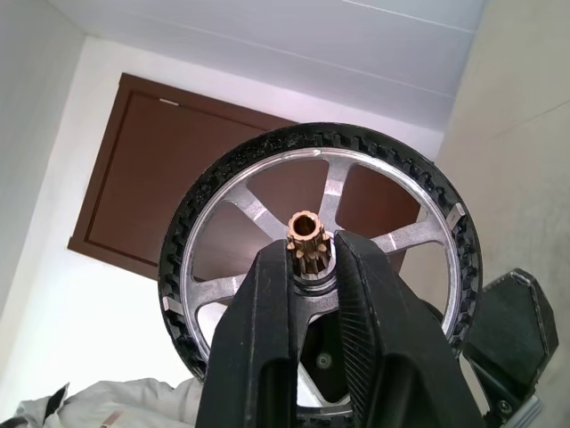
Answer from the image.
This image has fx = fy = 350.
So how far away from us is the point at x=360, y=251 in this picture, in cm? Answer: Around 8.1 centimetres
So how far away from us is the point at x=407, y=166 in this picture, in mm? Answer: Around 110 millimetres
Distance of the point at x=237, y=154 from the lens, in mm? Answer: Around 112 millimetres
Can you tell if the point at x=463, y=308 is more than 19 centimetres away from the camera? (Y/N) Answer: N
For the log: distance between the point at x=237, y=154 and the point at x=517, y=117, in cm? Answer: Around 40.0 centimetres
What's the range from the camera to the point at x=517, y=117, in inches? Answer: Around 15.2 inches
